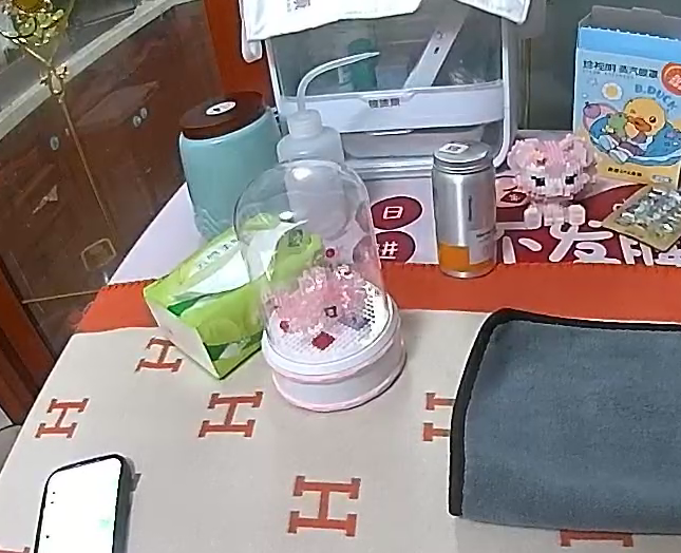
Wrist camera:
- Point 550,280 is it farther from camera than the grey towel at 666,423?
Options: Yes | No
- Yes
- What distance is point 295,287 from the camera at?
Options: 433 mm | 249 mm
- 433 mm
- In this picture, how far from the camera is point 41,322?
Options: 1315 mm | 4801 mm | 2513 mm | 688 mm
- 1315 mm
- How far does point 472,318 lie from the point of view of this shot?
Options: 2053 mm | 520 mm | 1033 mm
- 520 mm
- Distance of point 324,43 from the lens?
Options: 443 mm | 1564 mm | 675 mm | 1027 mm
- 675 mm
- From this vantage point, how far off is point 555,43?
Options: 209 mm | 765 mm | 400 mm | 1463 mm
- 765 mm
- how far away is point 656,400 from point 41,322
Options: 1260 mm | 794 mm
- 1260 mm
